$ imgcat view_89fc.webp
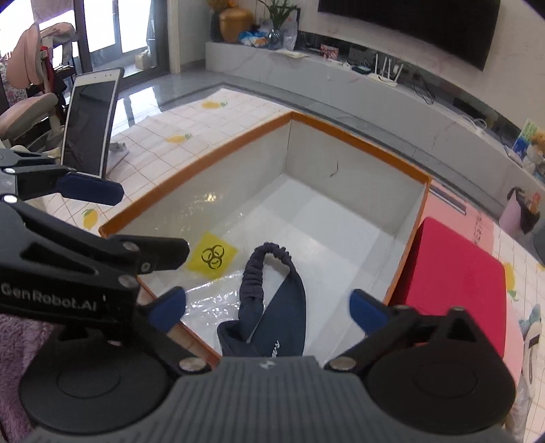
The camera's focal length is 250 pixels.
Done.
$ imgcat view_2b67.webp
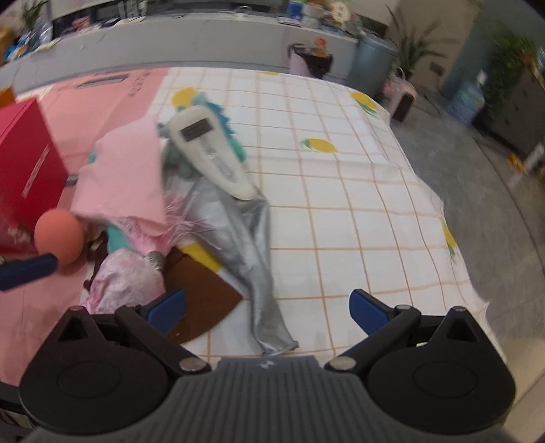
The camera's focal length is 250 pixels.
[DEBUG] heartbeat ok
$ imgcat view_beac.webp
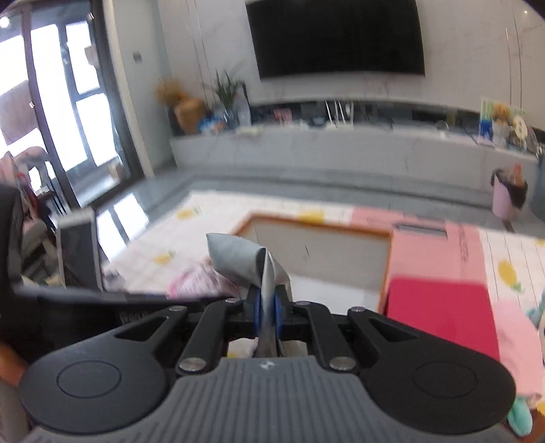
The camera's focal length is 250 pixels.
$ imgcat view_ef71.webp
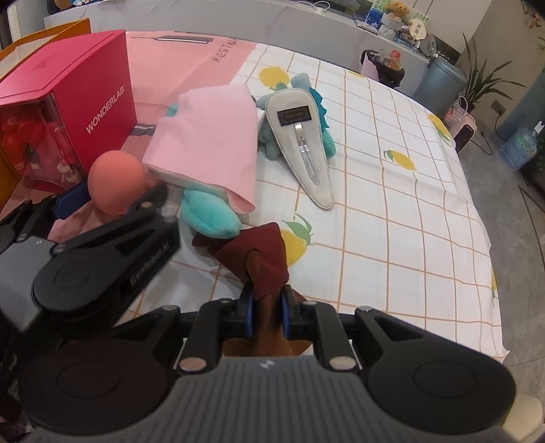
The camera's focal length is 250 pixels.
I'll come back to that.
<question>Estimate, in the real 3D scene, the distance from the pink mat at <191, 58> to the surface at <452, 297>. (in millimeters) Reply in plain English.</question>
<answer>The Euclidean distance from the pink mat at <191, 58> to the surface at <452, 297> measures 481 mm.</answer>
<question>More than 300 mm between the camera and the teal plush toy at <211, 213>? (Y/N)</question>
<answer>N</answer>
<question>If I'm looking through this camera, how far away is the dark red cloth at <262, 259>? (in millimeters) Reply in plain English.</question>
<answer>The estimated depth of the dark red cloth at <262, 259> from the camera is 131 mm.</answer>
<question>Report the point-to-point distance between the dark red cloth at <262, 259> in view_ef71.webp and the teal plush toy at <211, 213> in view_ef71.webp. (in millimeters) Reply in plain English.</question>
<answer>The teal plush toy at <211, 213> in view_ef71.webp lies at a distance from the dark red cloth at <262, 259> in view_ef71.webp of about 62 mm.</answer>
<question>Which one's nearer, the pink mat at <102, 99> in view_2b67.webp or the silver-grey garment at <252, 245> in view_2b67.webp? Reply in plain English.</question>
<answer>Measured from the camera, the closer of the pink mat at <102, 99> in view_2b67.webp and the silver-grey garment at <252, 245> in view_2b67.webp is the silver-grey garment.</answer>
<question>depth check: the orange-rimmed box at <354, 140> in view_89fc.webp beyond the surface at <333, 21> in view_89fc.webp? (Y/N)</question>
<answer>N</answer>
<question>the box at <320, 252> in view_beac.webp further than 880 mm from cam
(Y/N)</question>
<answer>N</answer>
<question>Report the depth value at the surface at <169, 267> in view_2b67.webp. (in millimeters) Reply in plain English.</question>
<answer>Relative to the camera, the surface at <169, 267> in view_2b67.webp sits at a depth of 204 mm.</answer>
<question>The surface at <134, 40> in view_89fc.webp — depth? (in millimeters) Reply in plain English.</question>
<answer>Judging by eye, the surface at <134, 40> in view_89fc.webp is 1741 mm from the camera.</answer>
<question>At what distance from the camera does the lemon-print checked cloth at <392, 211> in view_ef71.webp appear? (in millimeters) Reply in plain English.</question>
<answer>The lemon-print checked cloth at <392, 211> in view_ef71.webp appears at a camera distance of 250 mm.</answer>
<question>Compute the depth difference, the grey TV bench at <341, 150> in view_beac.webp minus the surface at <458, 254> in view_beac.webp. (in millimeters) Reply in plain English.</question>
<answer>Compared with the surface at <458, 254> in view_beac.webp, the grey TV bench at <341, 150> in view_beac.webp is farther from the lens by 1167 mm.</answer>
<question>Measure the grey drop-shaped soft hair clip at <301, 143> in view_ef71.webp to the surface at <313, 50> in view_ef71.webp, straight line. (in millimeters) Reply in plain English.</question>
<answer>The Euclidean distance from the grey drop-shaped soft hair clip at <301, 143> in view_ef71.webp to the surface at <313, 50> in view_ef71.webp measures 1410 mm.</answer>
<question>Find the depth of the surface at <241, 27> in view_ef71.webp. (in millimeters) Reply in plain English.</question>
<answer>Along the camera's viewing axis, the surface at <241, 27> in view_ef71.webp is 1157 mm out.</answer>
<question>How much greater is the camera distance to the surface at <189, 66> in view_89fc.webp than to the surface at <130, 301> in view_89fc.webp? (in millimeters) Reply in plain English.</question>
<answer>With the surface at <130, 301> in view_89fc.webp set to zero depth, the surface at <189, 66> in view_89fc.webp sits at 1914 mm.</answer>
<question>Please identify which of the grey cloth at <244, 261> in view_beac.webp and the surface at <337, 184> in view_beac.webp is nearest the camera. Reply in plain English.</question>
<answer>Comparing the grey cloth at <244, 261> in view_beac.webp with the surface at <337, 184> in view_beac.webp, the nearer to the camera is the grey cloth at <244, 261> in view_beac.webp.</answer>
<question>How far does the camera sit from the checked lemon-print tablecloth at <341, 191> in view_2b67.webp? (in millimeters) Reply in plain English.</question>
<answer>The camera depth at the checked lemon-print tablecloth at <341, 191> in view_2b67.webp is 285 mm.</answer>
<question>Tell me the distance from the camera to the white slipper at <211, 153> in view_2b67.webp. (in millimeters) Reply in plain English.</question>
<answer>The z-distance from the camera to the white slipper at <211, 153> in view_2b67.webp is 247 mm.</answer>
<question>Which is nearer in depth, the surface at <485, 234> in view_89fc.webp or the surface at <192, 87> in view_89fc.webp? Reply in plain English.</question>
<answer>Of the surface at <485, 234> in view_89fc.webp and the surface at <192, 87> in view_89fc.webp, the lower depth value goes to the surface at <485, 234> in view_89fc.webp.</answer>
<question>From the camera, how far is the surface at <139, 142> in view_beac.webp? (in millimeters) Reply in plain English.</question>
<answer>From where the picture was taken, the surface at <139, 142> in view_beac.webp is about 2077 mm away.</answer>
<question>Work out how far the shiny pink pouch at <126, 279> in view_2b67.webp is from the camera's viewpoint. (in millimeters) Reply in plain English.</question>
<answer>The range from the camera to the shiny pink pouch at <126, 279> in view_2b67.webp is 155 mm.</answer>
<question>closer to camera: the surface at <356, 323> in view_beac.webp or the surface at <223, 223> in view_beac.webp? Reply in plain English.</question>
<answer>Comparing the surface at <356, 323> in view_beac.webp with the surface at <223, 223> in view_beac.webp, the nearer to the camera is the surface at <356, 323> in view_beac.webp.</answer>
